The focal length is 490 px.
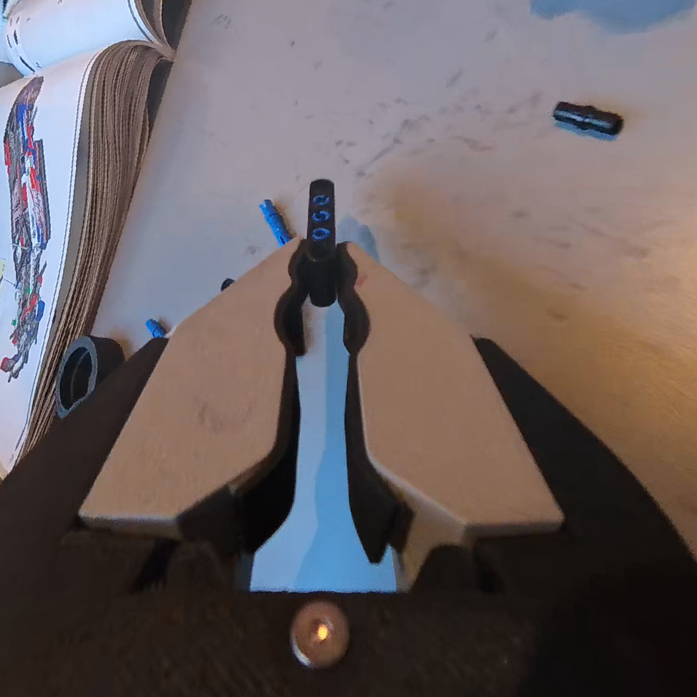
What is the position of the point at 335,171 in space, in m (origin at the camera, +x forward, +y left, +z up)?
(0.172, 0.006, 0.066)

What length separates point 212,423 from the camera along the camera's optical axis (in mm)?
78

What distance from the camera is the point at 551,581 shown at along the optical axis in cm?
6.3

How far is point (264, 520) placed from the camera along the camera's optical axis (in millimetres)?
76

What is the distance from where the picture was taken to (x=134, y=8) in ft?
0.773

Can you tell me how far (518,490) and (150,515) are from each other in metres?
0.050

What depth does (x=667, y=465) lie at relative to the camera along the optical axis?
0.351ft

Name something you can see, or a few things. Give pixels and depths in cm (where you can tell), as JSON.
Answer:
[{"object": "pin", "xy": [586, 119], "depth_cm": 11.9}, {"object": "tyre", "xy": [81, 372]}, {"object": "black beam", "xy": [321, 223], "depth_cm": 13.1}, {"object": "open instruction book", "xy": [69, 214], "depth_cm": 24.2}]

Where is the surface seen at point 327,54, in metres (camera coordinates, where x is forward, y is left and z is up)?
(0.183, 0.009, 0.119)

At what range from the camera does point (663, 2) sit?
0.377 feet

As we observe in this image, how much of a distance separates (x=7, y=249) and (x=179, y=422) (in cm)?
34.5

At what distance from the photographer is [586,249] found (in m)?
0.120

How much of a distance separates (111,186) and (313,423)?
0.184 metres

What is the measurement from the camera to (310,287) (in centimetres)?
12.6

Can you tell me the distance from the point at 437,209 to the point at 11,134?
0.320m
